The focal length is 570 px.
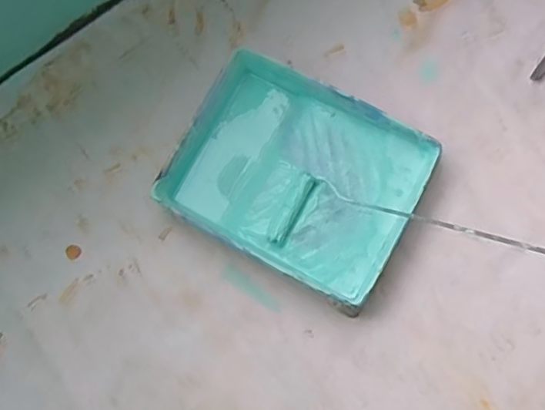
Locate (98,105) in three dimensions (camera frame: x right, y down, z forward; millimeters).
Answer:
(-275, -156, 891)

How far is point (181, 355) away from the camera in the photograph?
0.82 m

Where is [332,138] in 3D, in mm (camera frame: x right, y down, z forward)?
(88, -98, 836)

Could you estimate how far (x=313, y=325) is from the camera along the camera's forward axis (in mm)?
813

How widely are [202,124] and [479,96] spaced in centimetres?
41.4

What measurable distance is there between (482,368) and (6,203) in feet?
2.42

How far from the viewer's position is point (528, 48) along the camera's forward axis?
2.782 feet

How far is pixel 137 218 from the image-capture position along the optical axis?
0.86m

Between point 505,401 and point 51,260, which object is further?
point 51,260

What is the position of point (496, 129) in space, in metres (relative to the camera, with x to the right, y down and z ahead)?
(0.337, -0.113, 0.849)

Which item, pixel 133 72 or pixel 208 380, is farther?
pixel 133 72

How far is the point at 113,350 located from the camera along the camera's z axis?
0.82m

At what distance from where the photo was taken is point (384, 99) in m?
0.87

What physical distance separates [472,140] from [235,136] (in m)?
0.36

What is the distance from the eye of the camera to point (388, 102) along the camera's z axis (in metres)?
0.87

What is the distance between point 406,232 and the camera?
814mm

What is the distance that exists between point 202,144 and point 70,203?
0.23 metres

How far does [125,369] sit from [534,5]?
0.82 m

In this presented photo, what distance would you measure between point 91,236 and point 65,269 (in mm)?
61

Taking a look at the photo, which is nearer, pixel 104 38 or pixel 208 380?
pixel 208 380

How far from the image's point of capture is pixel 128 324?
82.8 cm
